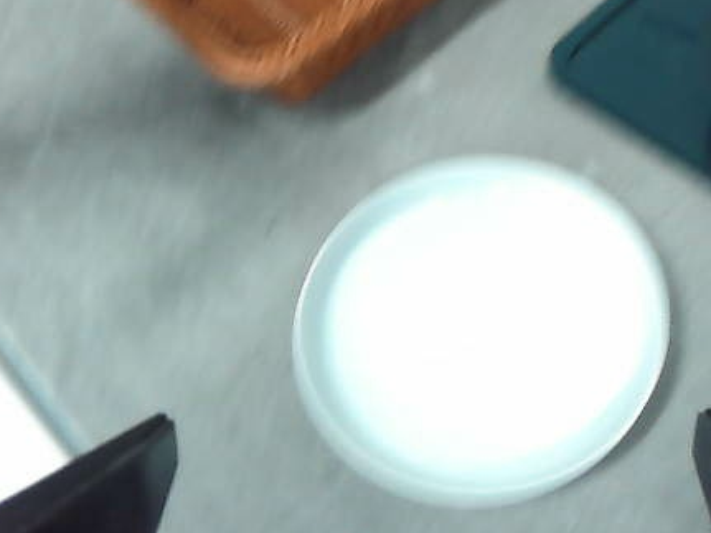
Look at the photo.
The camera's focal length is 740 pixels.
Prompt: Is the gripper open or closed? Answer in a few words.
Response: The gripper is open.

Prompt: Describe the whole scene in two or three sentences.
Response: A round, shallow white dish sits on a grey surface, looking very bright in the middle. Part of a brown object shows at the top edge, a flat dark teal object at the upper right, and something white at the lower left. Dark gripper fingers show at the lower left and right edges.

Prompt: What's the z-distance of the plate at 480,329 from the camera (cm)? Just the number.
Response: 38.1

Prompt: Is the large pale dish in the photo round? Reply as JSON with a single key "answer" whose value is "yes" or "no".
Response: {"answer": "yes"}

Prompt: Does pixel 296,174 lie beyond 80 centimeters of the camera?
Response: nope

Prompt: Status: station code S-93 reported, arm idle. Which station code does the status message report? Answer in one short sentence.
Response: The station code is S-93.

